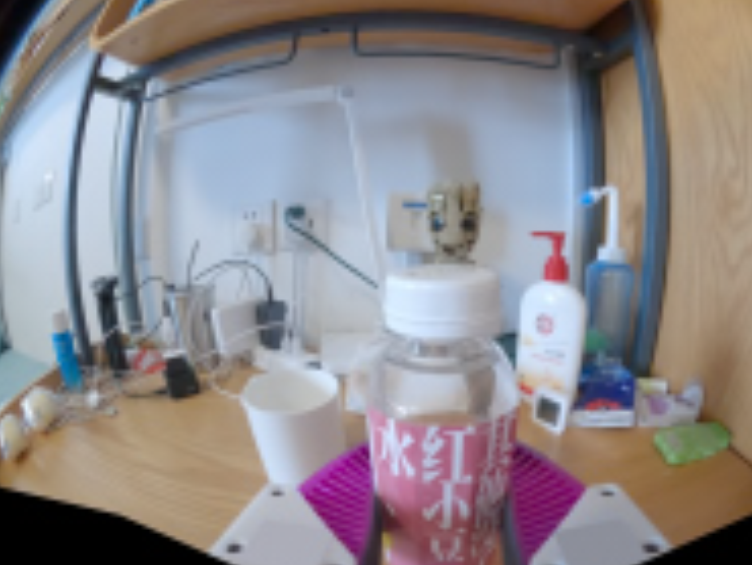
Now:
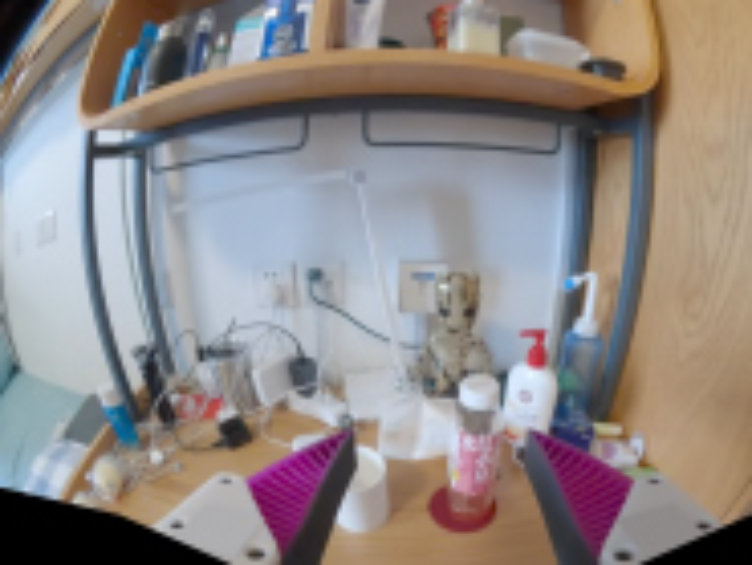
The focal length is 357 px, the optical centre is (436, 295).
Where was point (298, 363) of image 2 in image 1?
[266, 306]
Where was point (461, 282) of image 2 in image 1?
[457, 186]
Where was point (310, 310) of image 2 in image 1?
[289, 254]
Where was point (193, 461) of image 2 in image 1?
[130, 407]
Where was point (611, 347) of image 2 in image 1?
[645, 277]
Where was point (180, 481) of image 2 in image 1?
[113, 426]
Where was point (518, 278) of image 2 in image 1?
[527, 222]
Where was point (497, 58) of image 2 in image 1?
out of view
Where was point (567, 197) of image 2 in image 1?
[575, 133]
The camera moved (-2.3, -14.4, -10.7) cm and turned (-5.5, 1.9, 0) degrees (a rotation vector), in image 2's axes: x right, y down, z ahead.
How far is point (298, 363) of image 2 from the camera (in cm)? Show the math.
In image 1: (266, 306)
Lens distortion: too large to triangulate
Depth by eye: about 55.3 cm
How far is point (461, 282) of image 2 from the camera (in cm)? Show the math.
In image 1: (457, 186)
Lens distortion: small
Corrected for the turn = (457, 186) rotated by (5.5, -1.9, 0) degrees = (446, 147)
Shift in y = 147 - 282 = -135 px
Pixels from centre = 147 - 295 = -148 px
Depth = (focal length * move down - pixels from centre * move ahead) / shift = (357 * (-14.4) - (-148) * (-10.7)) / (-135) = (-5140.8 - 1583.6) / (-135) = -6724.4 / (-135) = 49.8 cm
